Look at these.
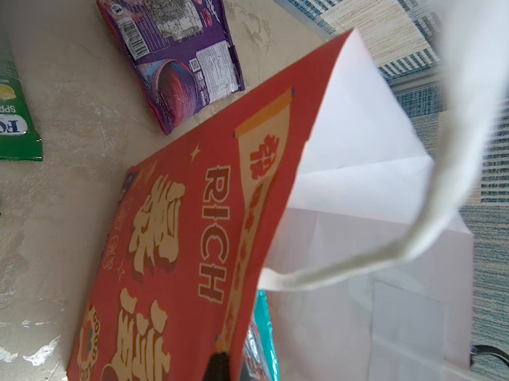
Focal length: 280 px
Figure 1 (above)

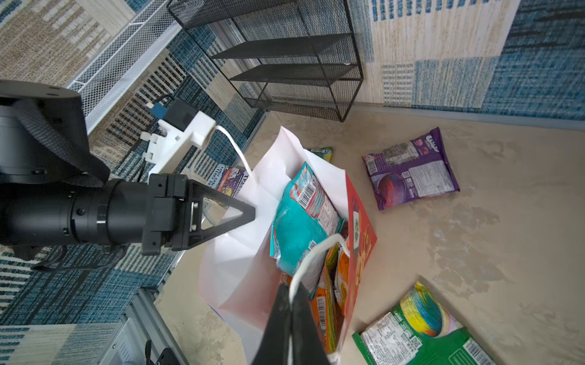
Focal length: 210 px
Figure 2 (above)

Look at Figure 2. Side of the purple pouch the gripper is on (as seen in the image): left
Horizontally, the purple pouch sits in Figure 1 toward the left.
